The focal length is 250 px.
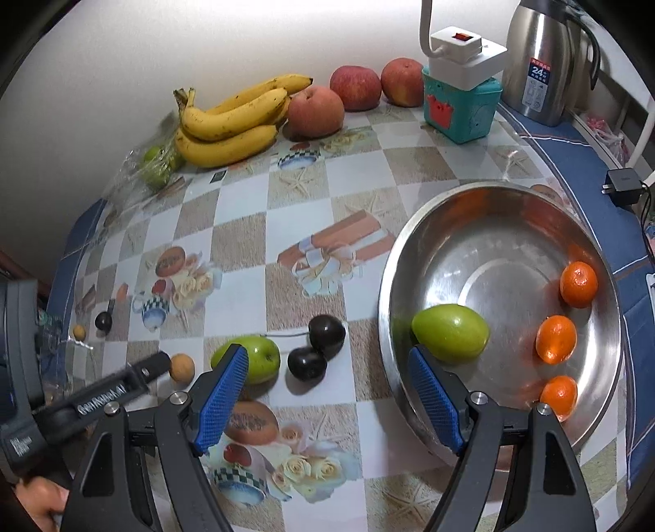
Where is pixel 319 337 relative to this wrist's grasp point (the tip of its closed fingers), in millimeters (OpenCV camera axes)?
(-6, 2, 39)

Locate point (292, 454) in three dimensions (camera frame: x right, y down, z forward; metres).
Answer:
(-0.026, 0.130, 0.155)

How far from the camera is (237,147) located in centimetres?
27.8

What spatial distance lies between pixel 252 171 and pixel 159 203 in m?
0.17

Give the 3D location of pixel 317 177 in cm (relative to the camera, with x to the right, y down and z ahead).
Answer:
(-0.9, -11.1, 25.1)

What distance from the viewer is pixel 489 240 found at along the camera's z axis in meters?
0.18

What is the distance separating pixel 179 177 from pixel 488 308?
445 mm

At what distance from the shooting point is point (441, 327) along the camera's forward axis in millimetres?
142

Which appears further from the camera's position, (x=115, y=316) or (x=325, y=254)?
(x=115, y=316)

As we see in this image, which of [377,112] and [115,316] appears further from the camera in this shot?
[377,112]

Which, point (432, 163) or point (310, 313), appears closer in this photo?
point (310, 313)

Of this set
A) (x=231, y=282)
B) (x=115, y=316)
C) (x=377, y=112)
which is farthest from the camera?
(x=377, y=112)

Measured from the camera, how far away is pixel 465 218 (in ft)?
0.61

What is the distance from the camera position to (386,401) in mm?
159

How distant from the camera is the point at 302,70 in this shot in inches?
11.31

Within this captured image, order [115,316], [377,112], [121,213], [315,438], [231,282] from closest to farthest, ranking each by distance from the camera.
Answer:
[315,438] → [231,282] → [115,316] → [377,112] → [121,213]

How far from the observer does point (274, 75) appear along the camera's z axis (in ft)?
0.96

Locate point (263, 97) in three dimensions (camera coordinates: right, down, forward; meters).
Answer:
(-0.080, -0.234, 0.250)

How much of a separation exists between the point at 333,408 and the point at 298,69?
0.44 meters

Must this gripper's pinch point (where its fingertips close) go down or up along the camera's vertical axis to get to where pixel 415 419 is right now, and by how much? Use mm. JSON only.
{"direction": "down", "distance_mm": 43}

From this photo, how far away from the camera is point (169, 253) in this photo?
261 mm

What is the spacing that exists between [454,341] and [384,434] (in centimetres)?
8.1

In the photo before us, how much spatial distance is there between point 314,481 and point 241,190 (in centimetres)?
29.8

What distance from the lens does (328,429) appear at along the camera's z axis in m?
0.16

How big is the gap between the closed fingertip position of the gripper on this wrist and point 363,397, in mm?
63

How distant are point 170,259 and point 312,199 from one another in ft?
0.59

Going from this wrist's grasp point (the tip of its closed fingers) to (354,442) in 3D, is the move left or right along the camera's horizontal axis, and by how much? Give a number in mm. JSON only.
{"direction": "right", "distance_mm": 19}
